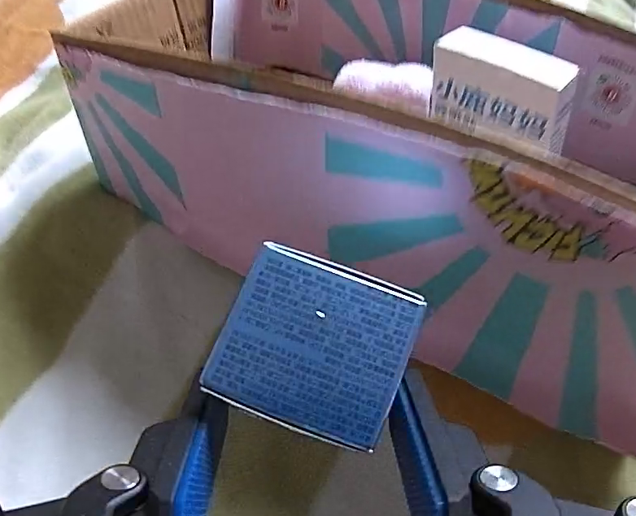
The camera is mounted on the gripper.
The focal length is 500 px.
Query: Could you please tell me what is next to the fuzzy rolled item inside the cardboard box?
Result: A small white box
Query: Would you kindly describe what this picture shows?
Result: A gripper with two fingers holds a small dark blue box covered in printed text, in front of an open pink and teal carton containing a white box and a pale pink fuzzy item, all on a patterned cloth.
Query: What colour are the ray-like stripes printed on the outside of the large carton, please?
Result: Teal green
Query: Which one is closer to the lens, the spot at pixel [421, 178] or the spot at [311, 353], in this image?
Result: the spot at [311, 353]
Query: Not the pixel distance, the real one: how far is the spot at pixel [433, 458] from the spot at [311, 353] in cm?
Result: about 3.1 centimetres
